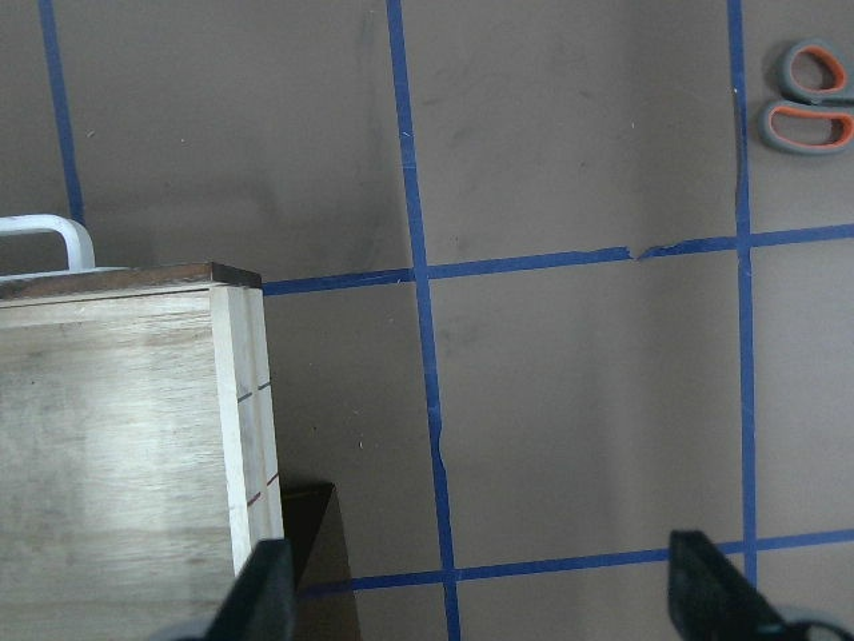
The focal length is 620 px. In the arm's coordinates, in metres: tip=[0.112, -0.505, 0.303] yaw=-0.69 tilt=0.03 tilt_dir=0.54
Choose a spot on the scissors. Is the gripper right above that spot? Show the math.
Scissors: pixel (807, 103)
Spot straight below the gripper: (445, 368)
Offset right in the picture ~ 0.261 m
Offset up in the picture ~ 0.186 m
Picture right, in the arm's axes = (cos(yaw), sin(yaw)) = (cos(-0.69), sin(-0.69)) = (0.771, -0.637)
Picture up, in the arm's axes = (-sin(yaw), cos(yaw)) = (0.637, 0.771)
Move = offset right * picture right + offset up * picture up = 0.261 * (0.771, -0.637) + 0.186 * (0.637, 0.771) = (0.320, -0.023) m
New position = tip + move = (0.112, -0.505) + (0.320, -0.023) = (0.432, -0.528) m
Distance to move = sqrt(0.320**2 + (-0.023)**2) = 0.321 m
Lined up (within 0.02 m)? 0.321 >= 0.02, so no
